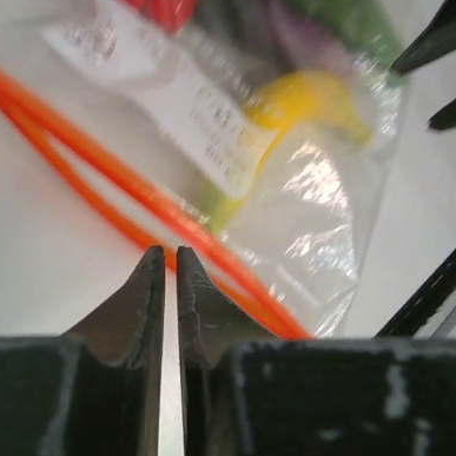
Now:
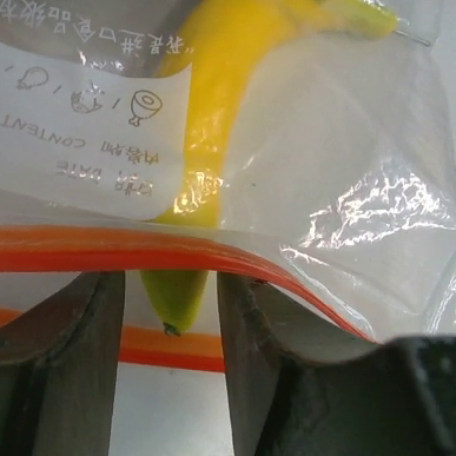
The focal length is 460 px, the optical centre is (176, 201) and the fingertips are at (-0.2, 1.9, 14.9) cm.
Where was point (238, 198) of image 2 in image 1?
[267, 207]
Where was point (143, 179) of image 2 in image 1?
[237, 177]
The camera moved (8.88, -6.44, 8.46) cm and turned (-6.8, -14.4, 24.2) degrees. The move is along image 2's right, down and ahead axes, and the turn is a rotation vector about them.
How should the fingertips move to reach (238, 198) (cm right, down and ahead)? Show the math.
Same point in image 1: (267, 207)
Lens distortion: small
Corrected for the turn = (267, 207) rotated by (6.8, 14.4, -24.2) degrees = (376, 84)
Shift in x = 376 - 238 = 138 px
Pixels from centre = 376 - 176 = 200 px
Depth = (focal length * move right - pixels from centre * move ahead) / shift = (460 * 8.88 - 200 * 8.46) / 138 = (4084.8 - 1692) / 138 = 2392.8 / 138 = 17.3 cm
Right of the camera = (x - centre x) * depth / focal length = (238 - 176) * 17.3 / 460 = 2.3 cm
Down from the camera = (y - centre y) * depth / focal length = (198 - 201) * 17.3 / 460 = -0.1 cm
From the fingertips = (right, down, depth) - fingertips = (2.3, -0.1, 17.3) - (-0.2, 1.9, 14.9) = (2.5, -2.0, 2.4) cm
Between the fingers? no
